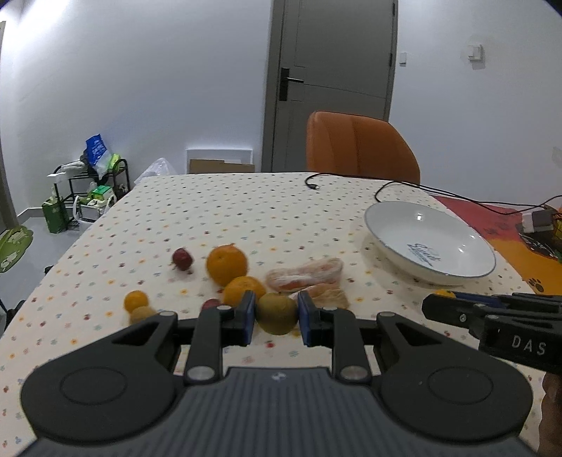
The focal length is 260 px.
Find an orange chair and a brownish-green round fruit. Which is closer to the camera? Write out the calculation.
Orange chair: pixel (362, 148), depth ~ 78.4 cm
Brownish-green round fruit: pixel (276, 313), depth ~ 12.8 cm
Depths: 12.8 < 78.4
Answer: brownish-green round fruit
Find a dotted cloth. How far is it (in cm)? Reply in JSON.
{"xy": [228, 207], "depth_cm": 42.1}
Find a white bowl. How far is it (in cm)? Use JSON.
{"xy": [430, 243], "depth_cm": 35.7}
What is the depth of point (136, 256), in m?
0.29
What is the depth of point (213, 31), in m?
1.27
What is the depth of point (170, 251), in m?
0.30
